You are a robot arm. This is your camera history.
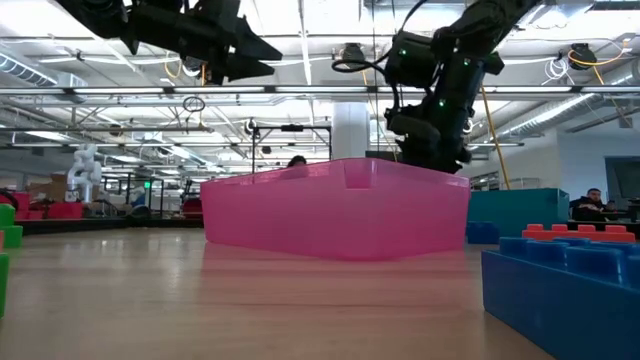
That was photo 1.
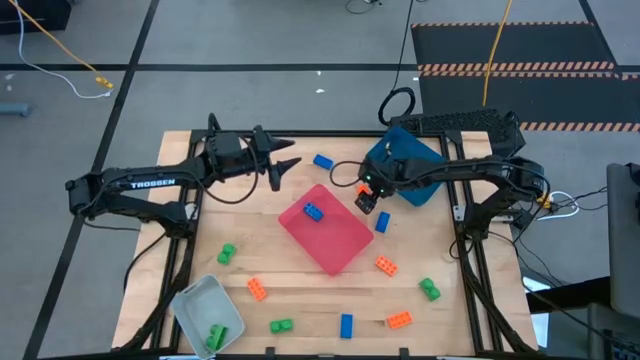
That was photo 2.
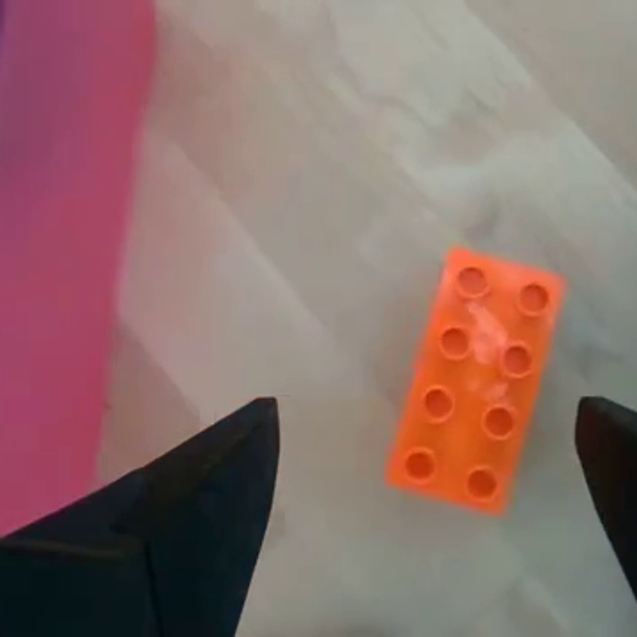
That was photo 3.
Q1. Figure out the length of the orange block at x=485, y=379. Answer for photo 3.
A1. About 6.2 centimetres

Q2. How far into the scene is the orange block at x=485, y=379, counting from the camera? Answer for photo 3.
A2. About 14.5 centimetres

